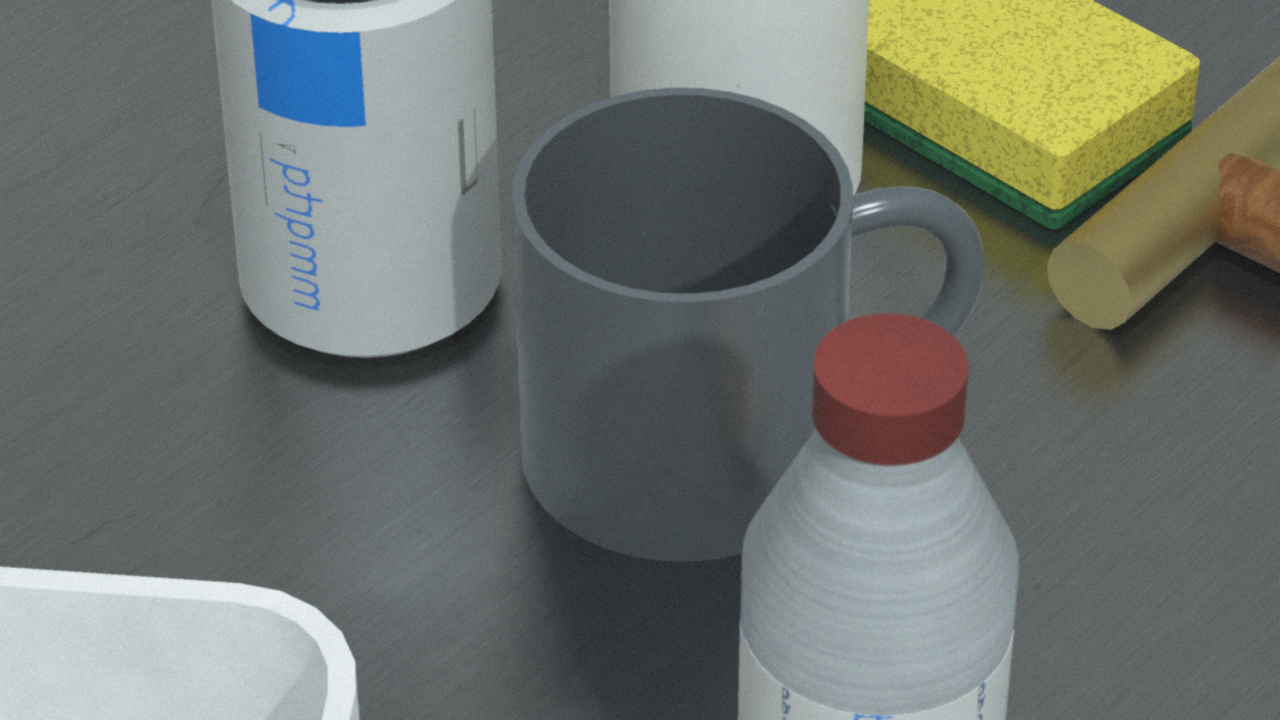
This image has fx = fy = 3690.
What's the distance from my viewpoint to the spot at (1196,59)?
102.7 centimetres
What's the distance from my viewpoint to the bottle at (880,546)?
72.1 centimetres
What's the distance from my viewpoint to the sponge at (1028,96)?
101.3 centimetres
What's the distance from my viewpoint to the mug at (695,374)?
87.7 centimetres
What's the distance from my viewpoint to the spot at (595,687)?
88.6 centimetres
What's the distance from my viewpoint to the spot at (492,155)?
95.8 centimetres
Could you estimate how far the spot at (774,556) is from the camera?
73.5 centimetres
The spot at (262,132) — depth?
92.8 centimetres
